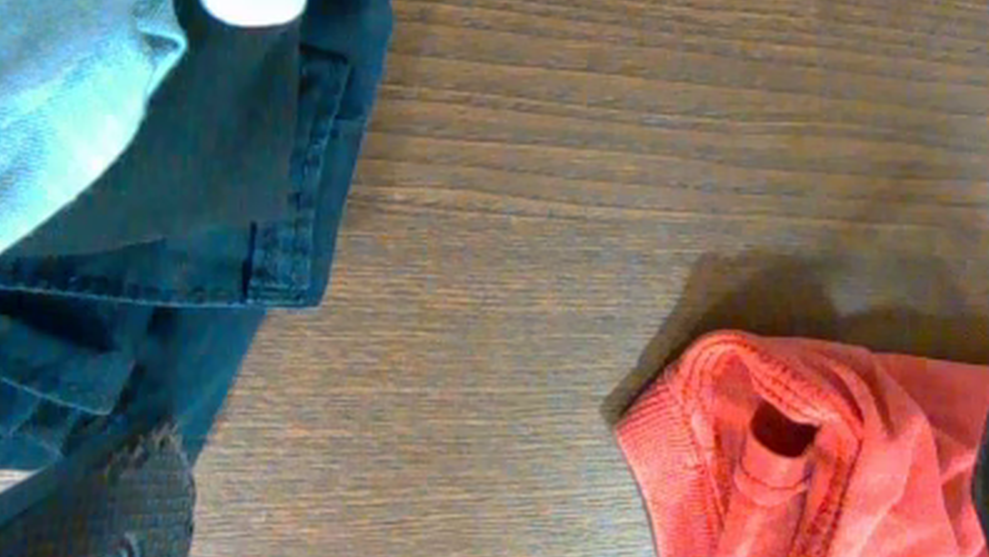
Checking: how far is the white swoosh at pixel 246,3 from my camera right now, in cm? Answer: 12.9 cm
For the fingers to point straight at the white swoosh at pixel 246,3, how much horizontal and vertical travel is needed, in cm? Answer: left 5.4 cm and up 3.9 cm
